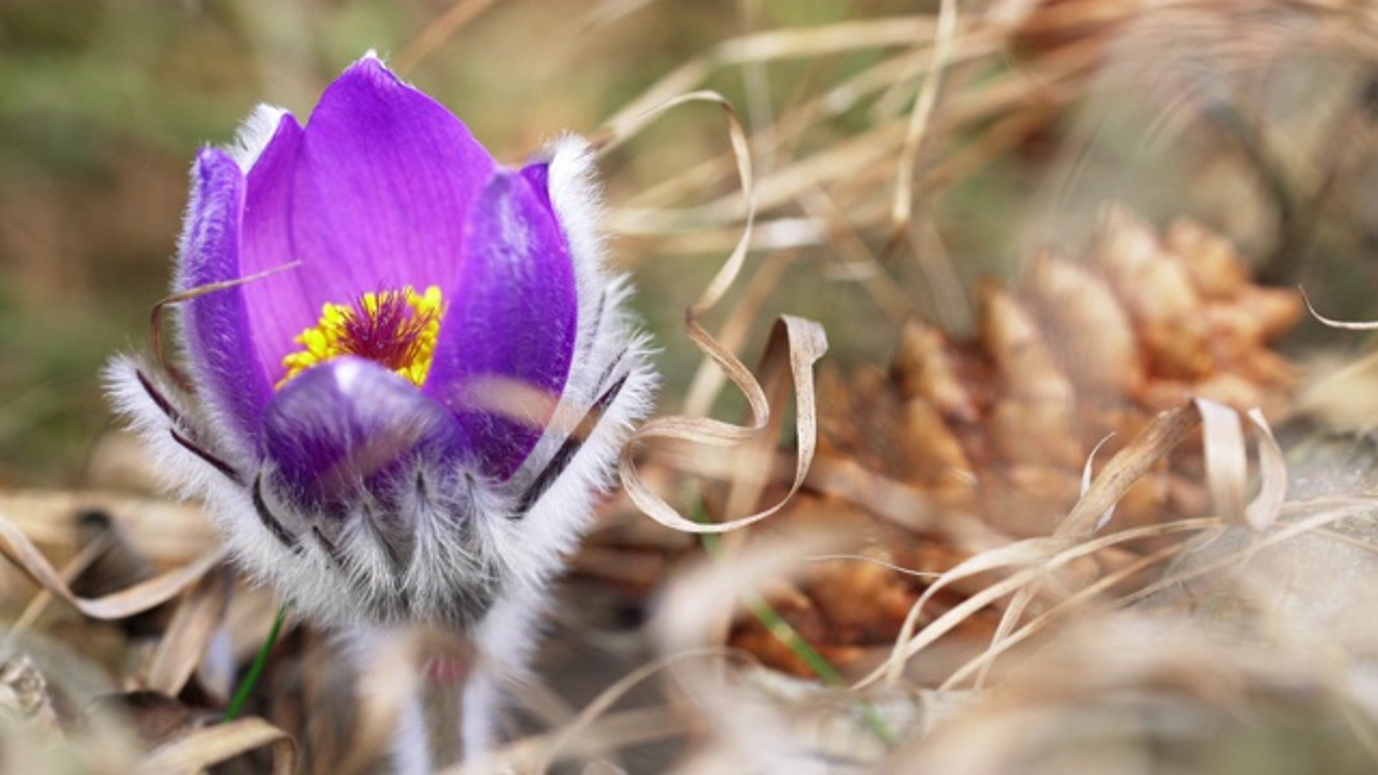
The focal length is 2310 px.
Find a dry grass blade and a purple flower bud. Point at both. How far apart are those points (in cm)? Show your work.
Dry grass blade: pixel (737, 373), depth ≈ 20.7 cm
Purple flower bud: pixel (392, 362), depth ≈ 19.5 cm
Offset in the image plane ≈ 2.9 cm
Depth offset = 20.7 − 19.5 = 1.2 cm
Distance = √(offset in the image plane² + depth offset²) = √(2.9² + 1.2²) = 3.1 cm
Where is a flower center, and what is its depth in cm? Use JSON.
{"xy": [373, 334], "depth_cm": 19.5}
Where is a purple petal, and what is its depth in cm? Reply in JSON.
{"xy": [360, 203], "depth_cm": 20.6}
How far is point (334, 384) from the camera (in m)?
0.181
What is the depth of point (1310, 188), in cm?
27.4
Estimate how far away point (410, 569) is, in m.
0.196
